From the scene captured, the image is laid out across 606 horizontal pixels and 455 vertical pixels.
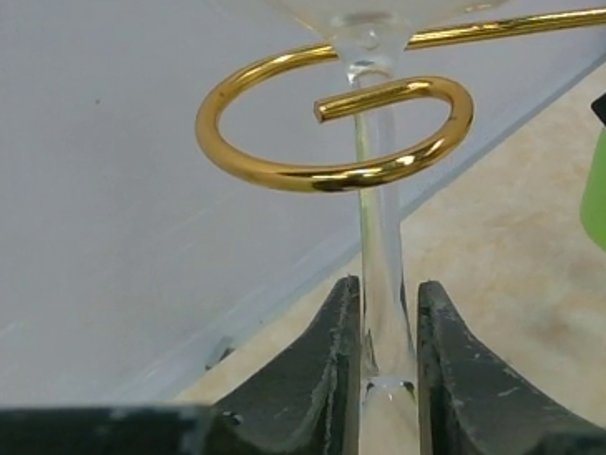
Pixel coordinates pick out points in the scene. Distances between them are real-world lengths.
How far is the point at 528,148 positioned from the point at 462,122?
0.499 metres

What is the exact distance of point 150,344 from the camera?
452 mm

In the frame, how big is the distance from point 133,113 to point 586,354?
31.5cm

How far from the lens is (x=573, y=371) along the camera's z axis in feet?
1.298

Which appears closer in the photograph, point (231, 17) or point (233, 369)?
point (231, 17)

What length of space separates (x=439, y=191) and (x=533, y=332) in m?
0.167

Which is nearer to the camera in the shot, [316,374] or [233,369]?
[316,374]

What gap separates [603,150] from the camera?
299 mm

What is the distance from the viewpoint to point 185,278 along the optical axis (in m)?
0.449

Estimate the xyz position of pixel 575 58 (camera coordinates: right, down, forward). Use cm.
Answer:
(29.1, -18.1, 65.9)

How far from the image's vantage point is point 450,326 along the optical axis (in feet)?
0.367

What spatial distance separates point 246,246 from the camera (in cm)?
47.2

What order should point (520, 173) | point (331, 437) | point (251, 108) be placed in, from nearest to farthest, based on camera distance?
point (331, 437)
point (251, 108)
point (520, 173)

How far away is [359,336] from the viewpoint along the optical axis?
0.114 metres

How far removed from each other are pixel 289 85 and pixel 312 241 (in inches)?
5.17

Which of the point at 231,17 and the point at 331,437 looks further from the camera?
the point at 231,17

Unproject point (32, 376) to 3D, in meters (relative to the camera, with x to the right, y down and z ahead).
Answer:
(-0.157, 0.087, 0.405)

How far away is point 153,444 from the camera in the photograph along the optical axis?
3.5cm

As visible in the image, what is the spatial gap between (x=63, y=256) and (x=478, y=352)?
328 mm

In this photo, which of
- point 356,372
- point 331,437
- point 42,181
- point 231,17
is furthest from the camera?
point 231,17

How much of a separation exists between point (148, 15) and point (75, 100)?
5.8 centimetres

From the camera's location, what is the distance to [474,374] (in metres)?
0.089

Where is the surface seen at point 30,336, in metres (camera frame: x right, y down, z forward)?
(-0.154, 0.062, 0.393)
